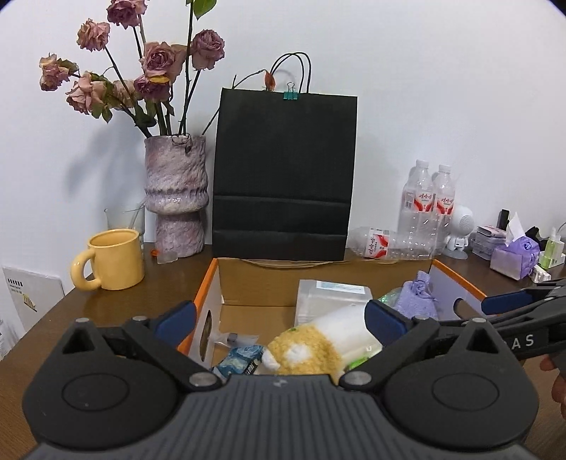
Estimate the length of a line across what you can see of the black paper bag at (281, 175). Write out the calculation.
True size ≈ 25.0 cm
Edges: (214, 172), (352, 180)
Apparent size = √((352 − 214)² + (180 − 172)²) = 138 px
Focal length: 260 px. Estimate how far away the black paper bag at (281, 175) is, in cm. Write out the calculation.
Depth = focal length × true size ÷ apparent size = 260 × 25.0 ÷ 138 = 47.1 cm
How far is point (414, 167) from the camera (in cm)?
56.5
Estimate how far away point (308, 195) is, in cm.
47.3
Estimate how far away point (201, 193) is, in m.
0.491
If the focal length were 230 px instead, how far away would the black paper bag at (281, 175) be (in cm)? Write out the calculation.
Depth = focal length × true size ÷ apparent size = 230 × 25.0 ÷ 138 = 41.7 cm
